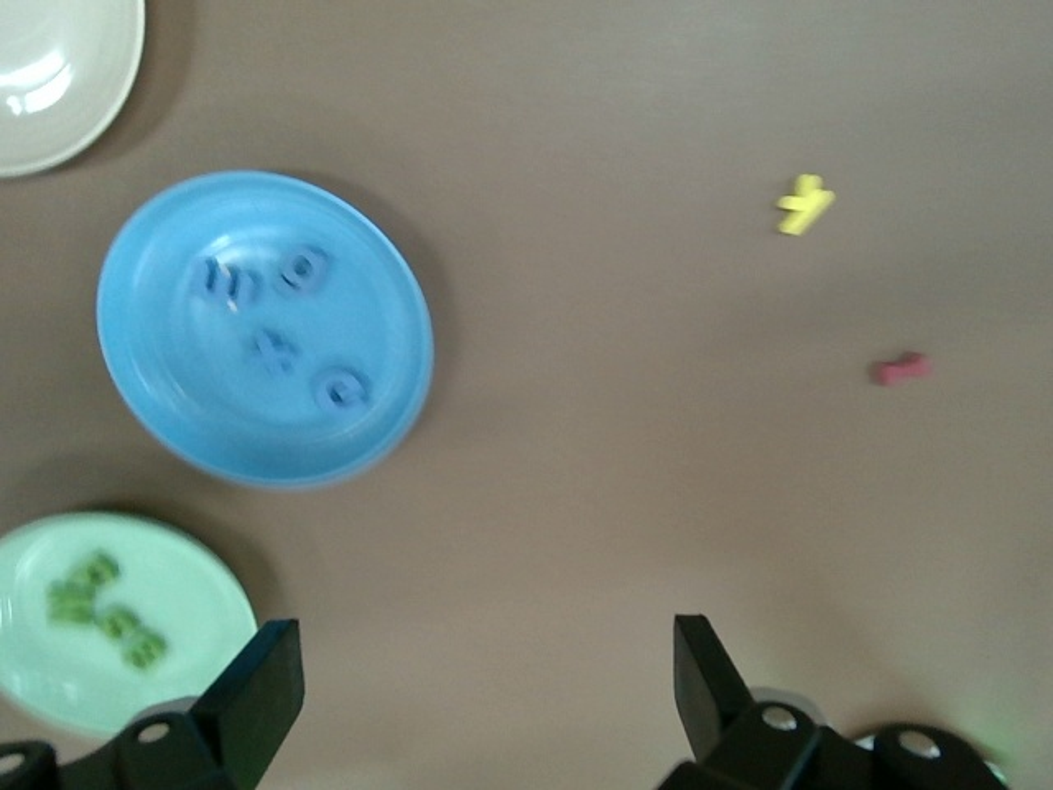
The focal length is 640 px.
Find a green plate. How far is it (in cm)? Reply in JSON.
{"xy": [68, 673], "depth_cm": 47.6}
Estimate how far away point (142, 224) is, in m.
0.364
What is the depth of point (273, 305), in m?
0.402
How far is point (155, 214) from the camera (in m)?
0.364
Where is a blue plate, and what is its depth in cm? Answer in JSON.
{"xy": [265, 328], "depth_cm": 40.7}
